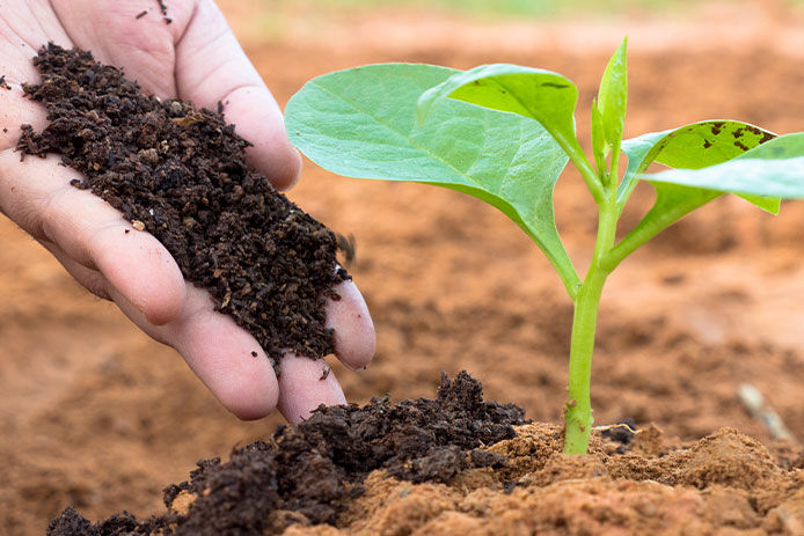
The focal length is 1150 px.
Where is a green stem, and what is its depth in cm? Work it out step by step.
Location: (587, 333)
Edge pixels: (569, 452), (611, 188)
Apparent size = √((611 - 569)² + (452 - 188)²) = 267 px
Real size ≈ 6.9 cm
Distance from the camera = focal length × real size / apparent size = 1150 × 6.9 / 267 = 29.7 cm
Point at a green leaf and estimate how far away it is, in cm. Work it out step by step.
Location: (431, 147)
Edge pixels: (299, 92), (552, 193)
Apparent size = √((552 - 299)² + (193 - 92)²) = 272 px
Real size ≈ 7.7 cm
Distance from the camera = focal length × real size / apparent size = 1150 × 7.7 / 272 = 32.6 cm
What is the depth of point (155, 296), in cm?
31.2
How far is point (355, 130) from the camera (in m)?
0.33
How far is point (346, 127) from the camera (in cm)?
32.7
